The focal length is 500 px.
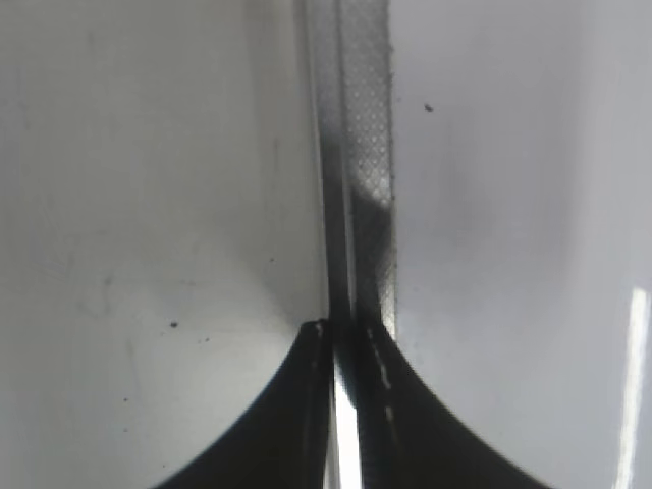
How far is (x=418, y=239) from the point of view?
0.364 ft

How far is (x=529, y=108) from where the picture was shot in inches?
4.10

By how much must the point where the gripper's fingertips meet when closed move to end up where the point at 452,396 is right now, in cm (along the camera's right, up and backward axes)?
(2.8, -0.6, -0.4)

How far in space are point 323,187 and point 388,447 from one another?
60mm

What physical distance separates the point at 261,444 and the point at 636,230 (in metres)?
0.095

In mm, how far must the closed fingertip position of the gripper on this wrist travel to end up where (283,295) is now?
23

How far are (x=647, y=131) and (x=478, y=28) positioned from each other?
0.144 feet

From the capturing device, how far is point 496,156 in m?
0.107

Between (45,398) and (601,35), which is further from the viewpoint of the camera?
(45,398)

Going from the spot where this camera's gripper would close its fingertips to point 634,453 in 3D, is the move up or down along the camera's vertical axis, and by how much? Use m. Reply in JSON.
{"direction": "down", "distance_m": 0.024}

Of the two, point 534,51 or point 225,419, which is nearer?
point 534,51

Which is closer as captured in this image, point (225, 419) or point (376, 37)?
point (376, 37)

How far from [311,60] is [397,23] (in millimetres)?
18

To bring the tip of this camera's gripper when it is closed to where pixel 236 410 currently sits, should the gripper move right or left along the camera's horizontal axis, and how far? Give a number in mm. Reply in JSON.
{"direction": "left", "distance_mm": 25}

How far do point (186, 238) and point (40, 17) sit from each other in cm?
5.3

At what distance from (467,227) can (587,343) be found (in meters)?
0.043

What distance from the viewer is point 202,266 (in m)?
0.119

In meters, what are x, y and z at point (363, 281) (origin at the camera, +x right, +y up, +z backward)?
(0.009, -0.013, -0.121)

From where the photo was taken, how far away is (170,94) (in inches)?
4.10

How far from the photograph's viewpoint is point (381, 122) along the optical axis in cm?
10.3

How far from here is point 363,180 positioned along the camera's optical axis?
10.6 centimetres

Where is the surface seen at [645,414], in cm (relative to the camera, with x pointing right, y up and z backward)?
(8.2, -4.8, -12.9)

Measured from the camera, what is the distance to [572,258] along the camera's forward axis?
0.114 meters

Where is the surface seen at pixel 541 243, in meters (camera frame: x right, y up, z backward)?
(0.048, -0.004, -0.113)

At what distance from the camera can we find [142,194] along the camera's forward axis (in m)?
0.113
